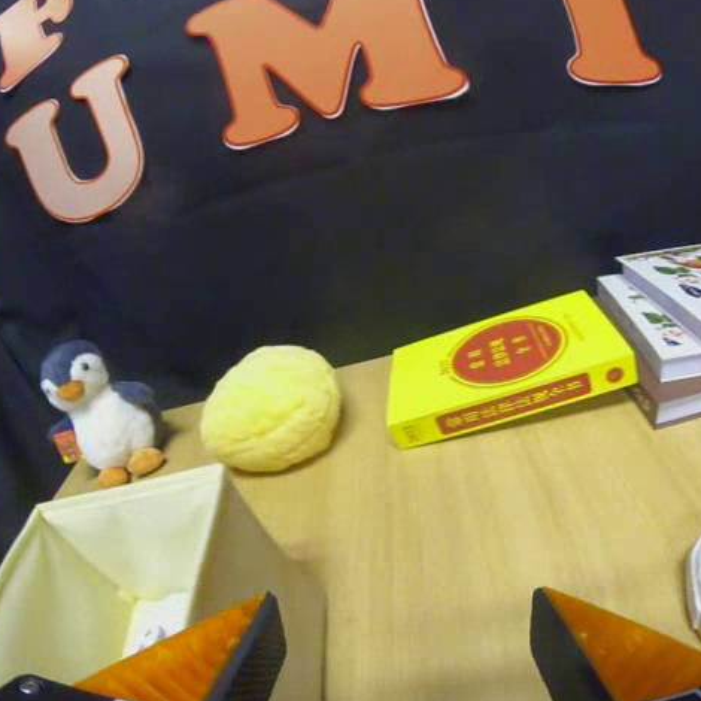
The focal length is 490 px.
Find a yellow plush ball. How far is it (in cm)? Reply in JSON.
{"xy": [269, 418], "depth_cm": 49.0}
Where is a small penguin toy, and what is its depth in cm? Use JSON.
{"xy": [117, 425], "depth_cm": 59.5}
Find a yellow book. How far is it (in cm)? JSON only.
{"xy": [534, 358], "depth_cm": 49.0}
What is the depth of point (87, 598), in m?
0.326
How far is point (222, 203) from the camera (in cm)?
66.6
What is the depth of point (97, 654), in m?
0.304
